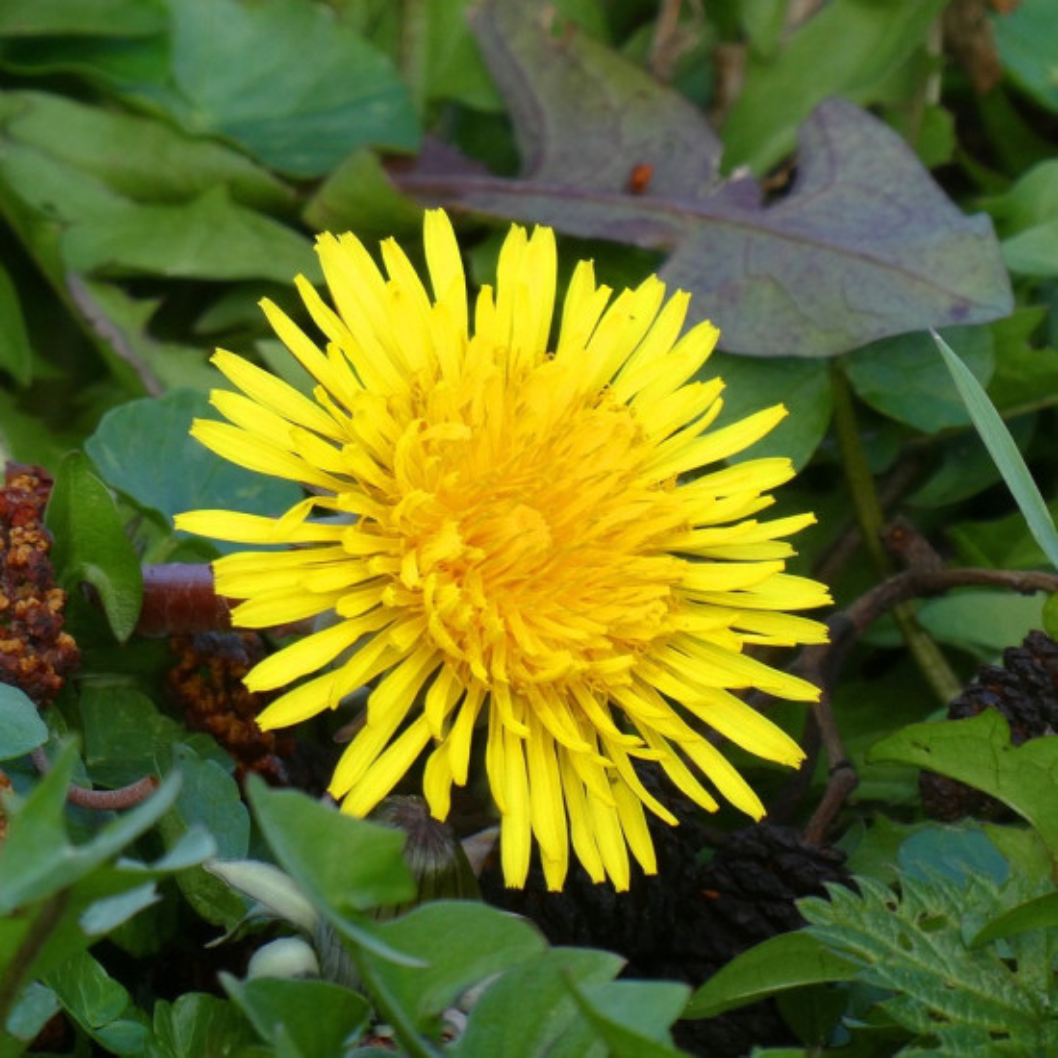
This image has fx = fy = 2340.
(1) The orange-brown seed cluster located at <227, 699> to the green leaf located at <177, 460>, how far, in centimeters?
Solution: 1.7 cm
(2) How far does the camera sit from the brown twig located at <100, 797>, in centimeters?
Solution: 13.0 cm
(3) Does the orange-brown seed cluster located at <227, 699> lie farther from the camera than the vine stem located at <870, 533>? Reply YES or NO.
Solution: NO
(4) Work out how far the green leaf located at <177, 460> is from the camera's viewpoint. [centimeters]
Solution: 15.0 cm
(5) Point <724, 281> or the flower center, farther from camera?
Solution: point <724, 281>
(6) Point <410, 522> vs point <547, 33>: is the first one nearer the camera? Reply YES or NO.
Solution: YES
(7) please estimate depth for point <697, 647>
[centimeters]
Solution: 13.7 cm
